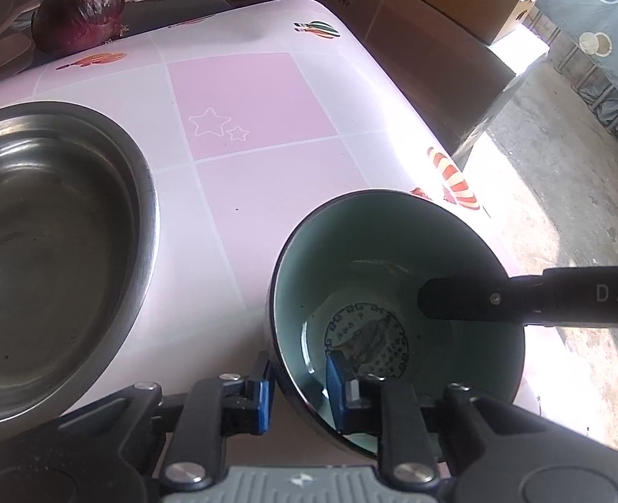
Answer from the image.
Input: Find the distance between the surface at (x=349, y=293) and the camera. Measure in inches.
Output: 7.0 inches
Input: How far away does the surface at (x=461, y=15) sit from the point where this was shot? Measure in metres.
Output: 0.594 metres
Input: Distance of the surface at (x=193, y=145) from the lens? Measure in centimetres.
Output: 22.5 centimetres
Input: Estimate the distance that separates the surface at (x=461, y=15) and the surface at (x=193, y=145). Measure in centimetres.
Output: 64.3 centimetres
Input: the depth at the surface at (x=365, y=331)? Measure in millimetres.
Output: 173 millimetres
